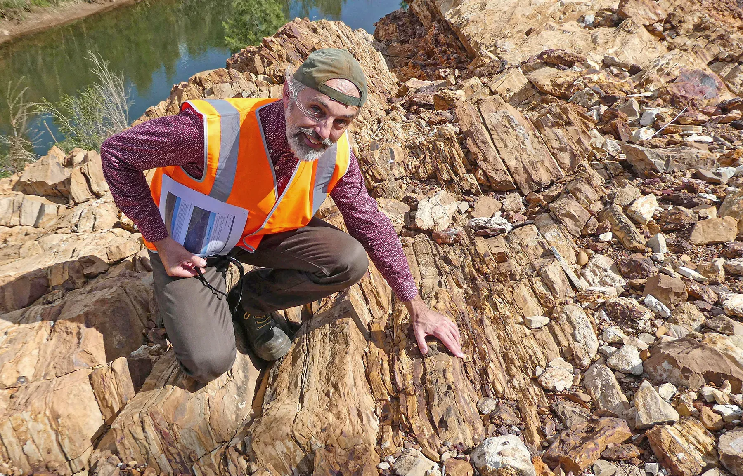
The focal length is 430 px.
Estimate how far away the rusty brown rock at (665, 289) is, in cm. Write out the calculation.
Opposite edges: (646, 279), (687, 300)
True size ≈ 28.0 cm
Size in pixels = √((687 − 646)² + (300 − 279)²) = 46 px
Distance = focal length × true size ÷ size in pixels = 430 × 28.0 ÷ 46 = 261.7 cm
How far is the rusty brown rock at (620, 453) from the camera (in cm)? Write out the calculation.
Opposite edges: (601, 453), (639, 451)
True size ≈ 17.8 cm
Size in pixels = √((639 − 601)² + (453 − 451)²) = 38 px
Distance = focal length × true size ÷ size in pixels = 430 × 17.8 ÷ 38 = 201.4 cm
